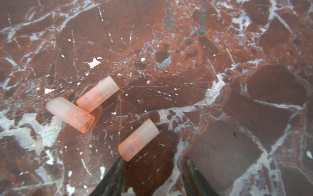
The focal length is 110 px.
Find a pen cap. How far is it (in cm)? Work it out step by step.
Location: (137, 140)
Edges: (121, 155), (154, 125)
Size in the image = sqrt((154 - 121)**2 + (155 - 125)**2) = 45 px
Real size ~ 4.0 cm
Depth = focal length * real size / size in the image = 110 * 4.0 / 45 = 9.8 cm
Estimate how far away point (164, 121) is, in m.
0.111
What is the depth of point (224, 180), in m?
0.104
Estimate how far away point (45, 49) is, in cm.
11.6
